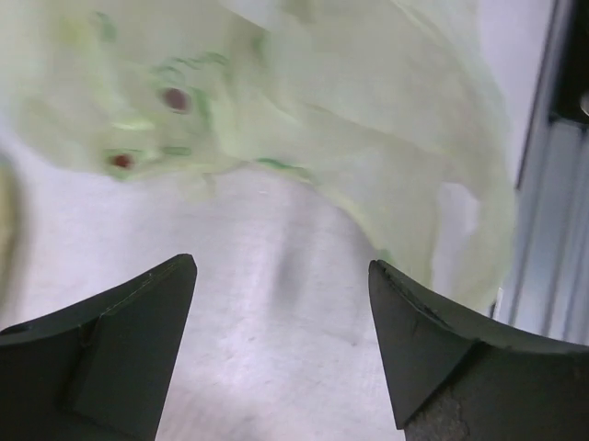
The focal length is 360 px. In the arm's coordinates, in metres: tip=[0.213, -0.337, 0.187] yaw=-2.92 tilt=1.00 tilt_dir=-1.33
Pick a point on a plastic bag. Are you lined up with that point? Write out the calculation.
Plastic bag: pixel (369, 100)
Going straight down, the gripper lands at: (297, 265)
Offset right in the image ≈ 0.066 m
Offset up in the image ≈ 0.151 m
Image right, in the arm's axes = (cos(yaw), sin(yaw)) = (cos(-2.92), sin(-2.92)) = (-0.976, -0.220)
Image up, in the arm's axes = (-sin(yaw), cos(yaw)) = (0.220, -0.976)
Move = offset right · image right + offset up · image up = 0.066 · (-0.976, -0.220) + 0.151 · (0.220, -0.976) = (-0.031, -0.162) m
Goal = tip + move = (0.213, -0.337) + (-0.031, -0.162) = (0.182, -0.499) m
Length of the move = √((-0.031)² + (-0.162)²) = 0.165 m
Lined up (within 0.02 m)? 0.165 ≥ 0.02, so no
